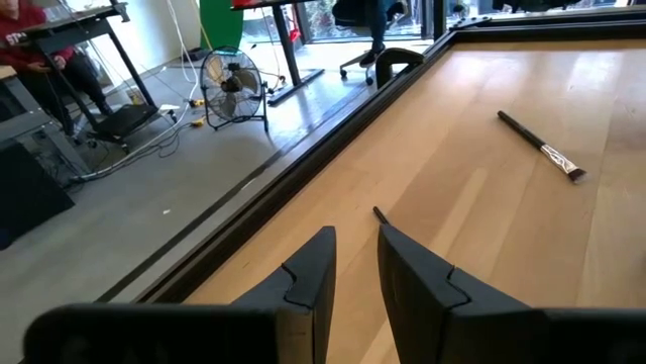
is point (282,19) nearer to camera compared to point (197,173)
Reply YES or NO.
NO
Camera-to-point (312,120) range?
270 cm
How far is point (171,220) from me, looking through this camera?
202 cm
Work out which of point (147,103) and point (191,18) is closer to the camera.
point (147,103)
